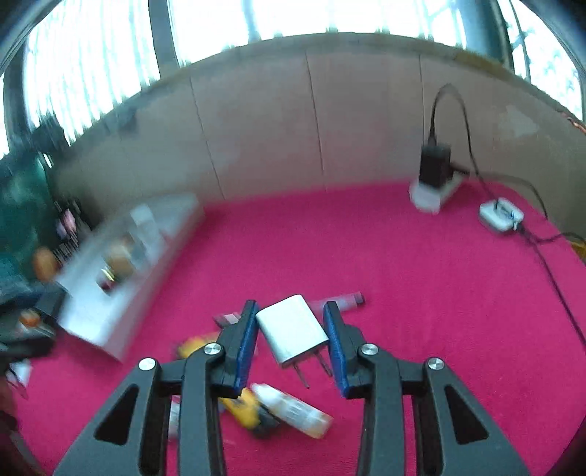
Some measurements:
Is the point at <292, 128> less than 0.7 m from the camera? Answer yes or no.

yes

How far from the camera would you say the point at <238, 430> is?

0.126 m

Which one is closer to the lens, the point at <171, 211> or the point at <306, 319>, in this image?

the point at <306, 319>

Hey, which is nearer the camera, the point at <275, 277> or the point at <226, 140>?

the point at <275, 277>

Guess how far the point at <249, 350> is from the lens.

0.087 m

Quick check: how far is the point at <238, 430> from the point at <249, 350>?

0.106 m

